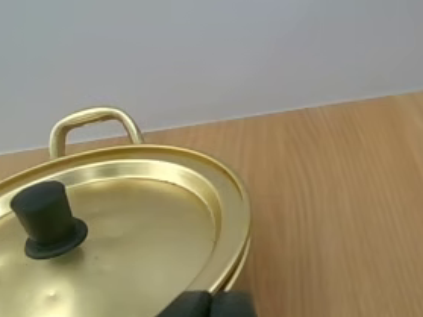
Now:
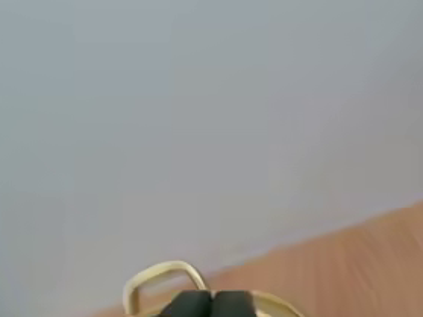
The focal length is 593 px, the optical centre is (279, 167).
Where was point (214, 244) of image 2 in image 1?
[152, 104]
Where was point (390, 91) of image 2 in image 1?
out of view
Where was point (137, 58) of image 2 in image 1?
out of view
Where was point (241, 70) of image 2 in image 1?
out of view
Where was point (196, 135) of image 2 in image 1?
out of view
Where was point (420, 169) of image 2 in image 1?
[377, 65]
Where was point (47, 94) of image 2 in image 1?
out of view
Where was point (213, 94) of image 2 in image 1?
out of view
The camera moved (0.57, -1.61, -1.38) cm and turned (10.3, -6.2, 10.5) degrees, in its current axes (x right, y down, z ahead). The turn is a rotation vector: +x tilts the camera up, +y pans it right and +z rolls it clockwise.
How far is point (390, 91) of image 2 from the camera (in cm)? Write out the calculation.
Match in image 1: out of view, so can't triangulate
Estimated depth ≈ 46.5 cm
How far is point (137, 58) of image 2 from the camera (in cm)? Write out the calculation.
Match in image 1: out of view, so can't triangulate
Estimated depth ≈ 45.6 cm
